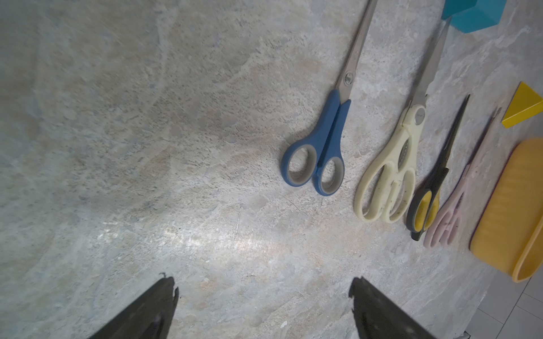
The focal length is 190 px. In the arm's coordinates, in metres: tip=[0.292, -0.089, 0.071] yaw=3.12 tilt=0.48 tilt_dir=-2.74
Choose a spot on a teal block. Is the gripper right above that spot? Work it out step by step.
Teal block: at (476, 14)
Going straight down, the gripper lands at: (231, 225)
Gap right in the picture ≈ 0.224 m
Gap up in the picture ≈ 0.159 m
Picture right, in the arm's axes = (cos(yaw), sin(yaw)) = (cos(3.12), sin(3.12)) = (-1.000, 0.022)
Picture up, in the arm's axes = (-sin(yaw), cos(yaw)) = (-0.022, -1.000)
Move = gap right × picture right + gap up × picture up = 0.224 × (-1.000, 0.022) + 0.159 × (-0.022, -1.000) = (-0.227, -0.154) m
Target = tip + move = (0.292, -0.089) + (-0.227, -0.154) = (0.065, -0.243) m
Length of the move = √((-0.227)² + (-0.154)²) = 0.274 m
Lined up (within 0.02 m)? 0.274 ≥ 0.02, so no
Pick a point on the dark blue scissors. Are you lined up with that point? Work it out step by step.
Dark blue scissors: at (321, 143)
Going straight down, the gripper lands at: (231, 225)
Gap right in the picture ≈ 0.074 m
Gap up in the picture ≈ 0.058 m
Picture right, in the arm's axes = (cos(yaw), sin(yaw)) = (cos(3.12), sin(3.12)) = (-1.000, 0.022)
Picture up, in the arm's axes = (-sin(yaw), cos(yaw)) = (-0.022, -1.000)
Move = gap right × picture right + gap up × picture up = 0.074 × (-1.000, 0.022) + 0.058 × (-0.022, -1.000) = (-0.075, -0.056) m
Target = tip + move = (0.292, -0.089) + (-0.075, -0.056) = (0.217, -0.145) m
Length of the move = √((-0.075)² + (-0.056)²) = 0.094 m
Lined up (within 0.02 m)? 0.094 ≥ 0.02, so no
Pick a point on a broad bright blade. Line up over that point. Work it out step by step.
Broad bright blade: at (430, 69)
Going straight down, the gripper lands at: (231, 225)
Gap right in the picture ≈ 0.202 m
Gap up in the picture ≈ 0.118 m
Picture right, in the arm's axes = (cos(yaw), sin(yaw)) = (cos(3.12), sin(3.12)) = (-1.000, 0.022)
Picture up, in the arm's axes = (-sin(yaw), cos(yaw)) = (-0.022, -1.000)
Move = gap right × picture right + gap up × picture up = 0.202 × (-1.000, 0.022) + 0.118 × (-0.022, -1.000) = (-0.205, -0.114) m
Target = tip + move = (0.292, -0.089) + (-0.205, -0.114) = (0.087, -0.203) m
Length of the move = √((-0.205)² + (-0.114)²) = 0.235 m
Lined up before moving (within 0.02 m)? 0.235 ≥ 0.02, so no
